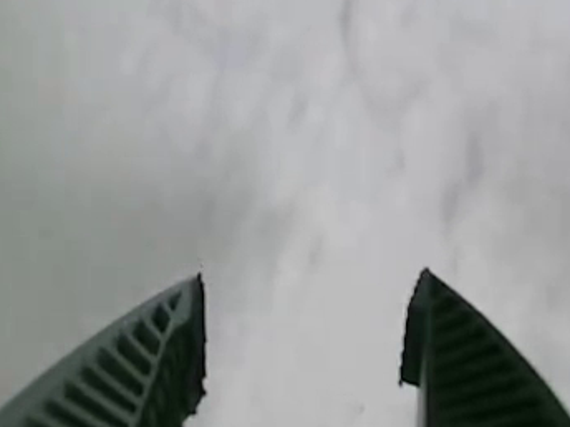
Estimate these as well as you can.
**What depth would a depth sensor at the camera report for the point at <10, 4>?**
180 millimetres.

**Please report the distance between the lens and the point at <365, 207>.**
173 millimetres.

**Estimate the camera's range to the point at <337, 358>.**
170 millimetres.

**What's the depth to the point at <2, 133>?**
177 millimetres.

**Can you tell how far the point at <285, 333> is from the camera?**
171 millimetres.

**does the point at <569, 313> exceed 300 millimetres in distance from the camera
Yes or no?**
No.

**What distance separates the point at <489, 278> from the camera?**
172 millimetres.

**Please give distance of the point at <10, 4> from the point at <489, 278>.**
131 millimetres.

